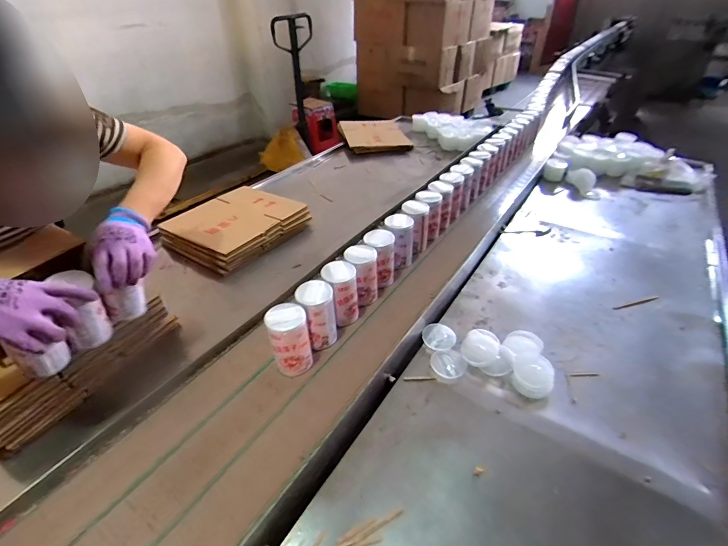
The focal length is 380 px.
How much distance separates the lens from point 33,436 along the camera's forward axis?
598 mm

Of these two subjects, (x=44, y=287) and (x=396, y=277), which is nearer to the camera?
(x=44, y=287)

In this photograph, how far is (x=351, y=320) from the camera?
0.741 m

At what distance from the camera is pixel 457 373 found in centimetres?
67.8

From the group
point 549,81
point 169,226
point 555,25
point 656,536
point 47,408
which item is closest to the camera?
point 656,536

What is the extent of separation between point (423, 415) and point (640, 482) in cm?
30.0

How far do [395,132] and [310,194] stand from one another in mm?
549

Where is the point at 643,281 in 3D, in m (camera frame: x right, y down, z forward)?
(0.630, 0.018, 0.862)

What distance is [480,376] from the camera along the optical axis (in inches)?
27.14

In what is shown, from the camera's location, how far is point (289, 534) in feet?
1.613

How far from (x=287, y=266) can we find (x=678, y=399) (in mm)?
802

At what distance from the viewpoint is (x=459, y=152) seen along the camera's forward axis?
1411 mm

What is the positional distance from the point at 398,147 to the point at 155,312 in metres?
1.098

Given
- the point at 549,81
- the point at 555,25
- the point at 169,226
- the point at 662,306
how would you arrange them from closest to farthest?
the point at 662,306 → the point at 169,226 → the point at 549,81 → the point at 555,25

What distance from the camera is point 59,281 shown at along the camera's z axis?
21.42 inches

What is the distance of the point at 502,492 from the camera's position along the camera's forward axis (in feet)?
1.720

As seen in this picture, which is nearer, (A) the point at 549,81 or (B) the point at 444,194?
(B) the point at 444,194

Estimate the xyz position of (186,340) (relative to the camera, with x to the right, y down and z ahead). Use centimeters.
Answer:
(-36.8, 14.0, 79.1)

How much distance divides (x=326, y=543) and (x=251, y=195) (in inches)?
36.35

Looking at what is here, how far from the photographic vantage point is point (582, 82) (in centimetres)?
151.7

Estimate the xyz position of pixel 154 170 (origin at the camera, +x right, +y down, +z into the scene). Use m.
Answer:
(-0.395, -0.193, 0.721)

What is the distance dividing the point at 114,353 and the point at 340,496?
47.8 centimetres

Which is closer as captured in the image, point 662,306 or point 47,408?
point 47,408
